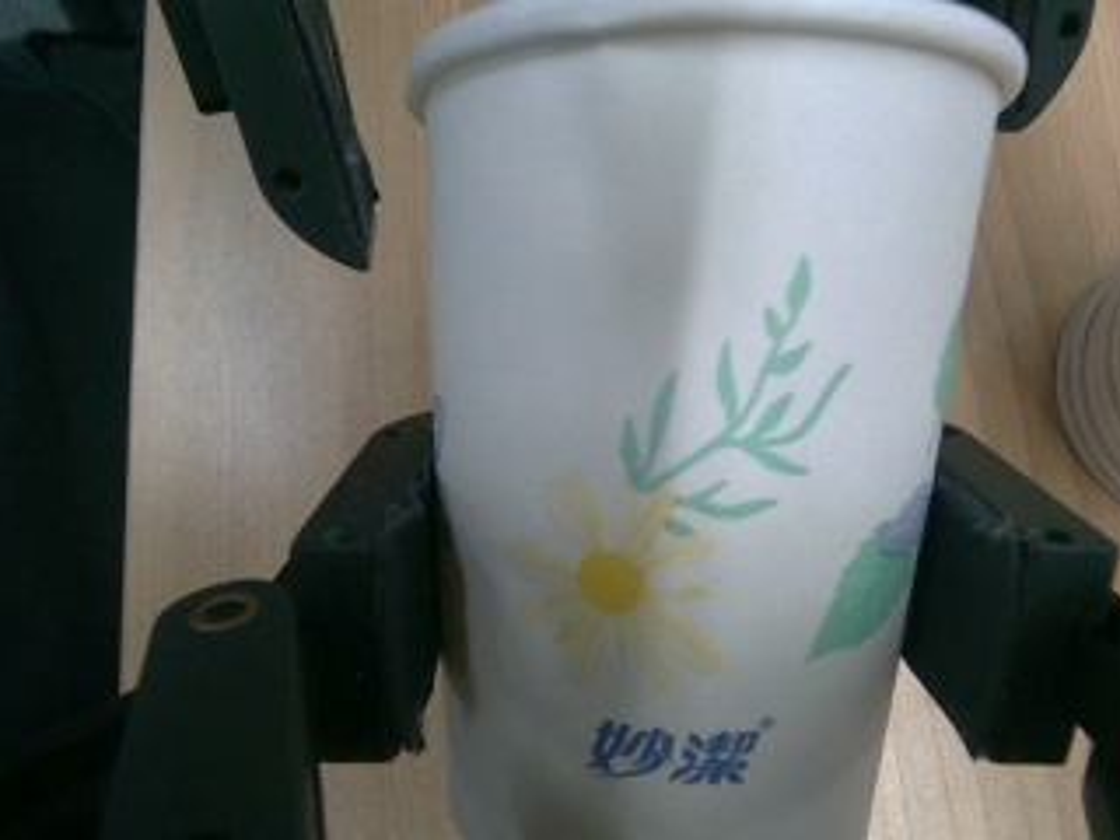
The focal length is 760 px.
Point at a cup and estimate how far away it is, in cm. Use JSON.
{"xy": [712, 155], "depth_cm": 5.9}
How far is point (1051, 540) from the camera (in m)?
0.070
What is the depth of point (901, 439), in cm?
7.1
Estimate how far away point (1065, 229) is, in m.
0.199
